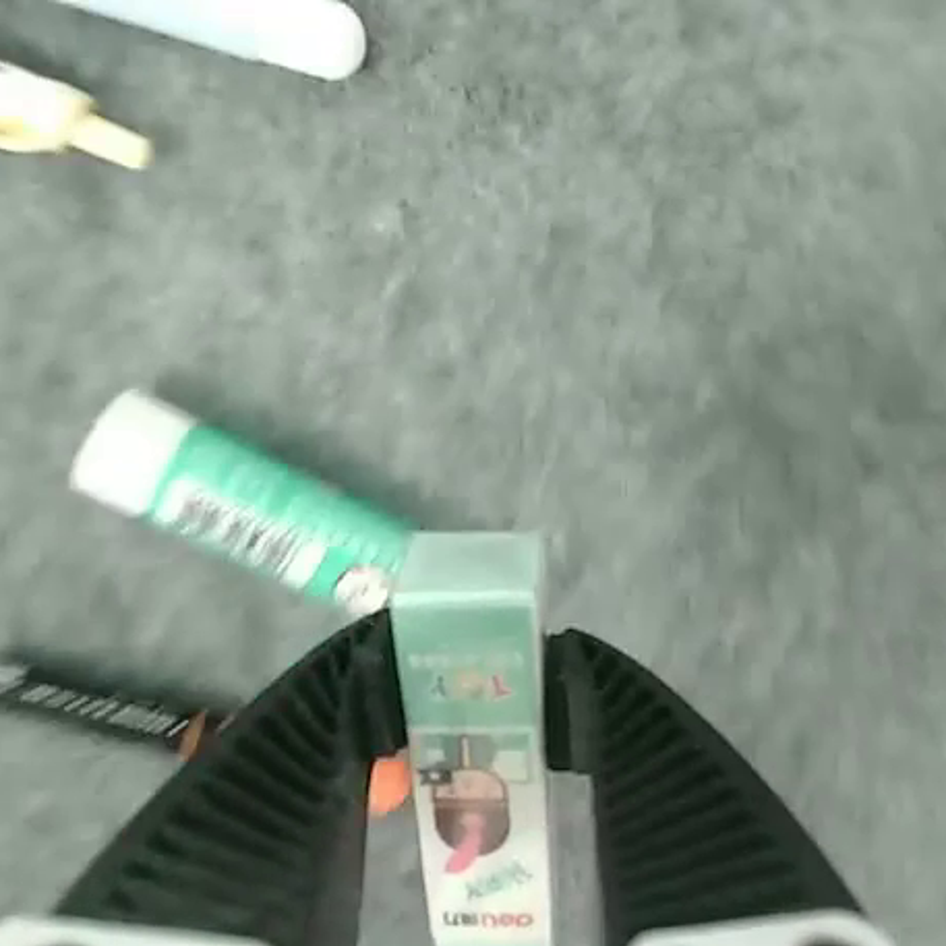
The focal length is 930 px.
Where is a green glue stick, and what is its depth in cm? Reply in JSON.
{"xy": [241, 520], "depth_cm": 16.4}
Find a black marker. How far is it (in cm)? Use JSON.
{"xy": [3, 682], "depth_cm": 19.0}
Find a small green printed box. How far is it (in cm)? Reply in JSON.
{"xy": [470, 779], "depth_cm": 12.4}
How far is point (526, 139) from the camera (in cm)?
16.0
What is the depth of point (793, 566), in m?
0.194
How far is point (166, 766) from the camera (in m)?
0.204
